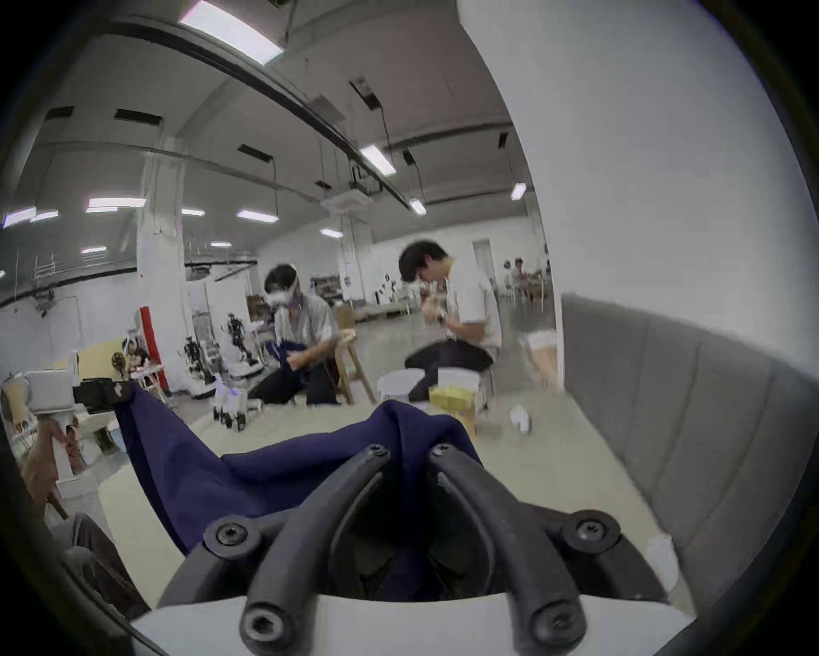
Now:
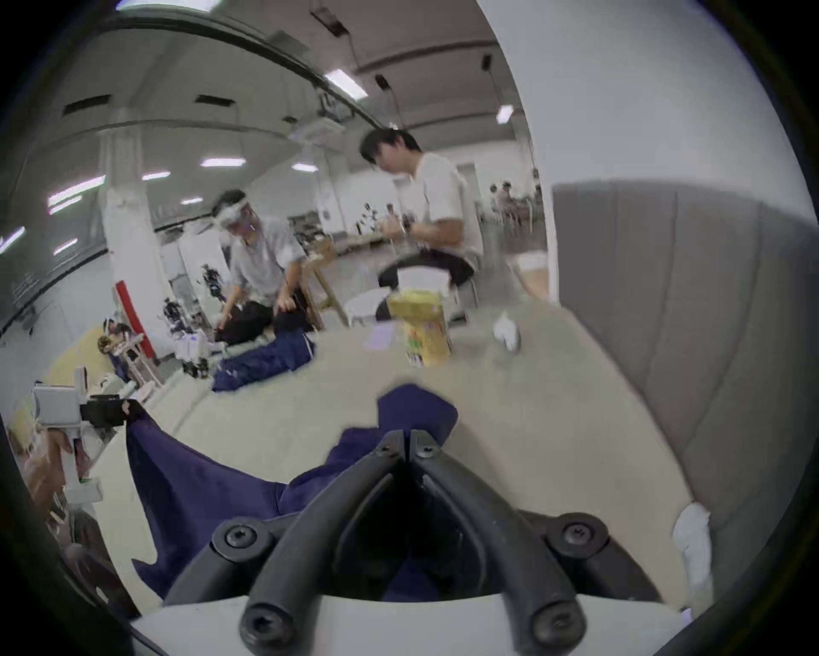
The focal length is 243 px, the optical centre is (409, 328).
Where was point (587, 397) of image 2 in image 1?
[580, 467]
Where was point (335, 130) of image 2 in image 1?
[363, 203]
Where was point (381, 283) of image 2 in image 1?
[409, 364]
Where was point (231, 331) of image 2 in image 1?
[266, 390]
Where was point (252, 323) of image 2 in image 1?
[286, 387]
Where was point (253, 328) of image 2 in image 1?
[286, 391]
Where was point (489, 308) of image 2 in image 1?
[506, 396]
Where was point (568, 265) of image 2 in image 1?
[572, 362]
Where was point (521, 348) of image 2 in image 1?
[532, 431]
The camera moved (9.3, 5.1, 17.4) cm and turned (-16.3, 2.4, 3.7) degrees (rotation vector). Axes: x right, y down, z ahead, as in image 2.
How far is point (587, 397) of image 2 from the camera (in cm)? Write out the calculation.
In image 1: (580, 467)
Lens distortion: too large to triangulate
Depth ≈ 37.1 cm
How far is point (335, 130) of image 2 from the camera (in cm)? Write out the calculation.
In image 1: (363, 203)
Lens distortion: too large to triangulate
Depth ≈ 422.2 cm
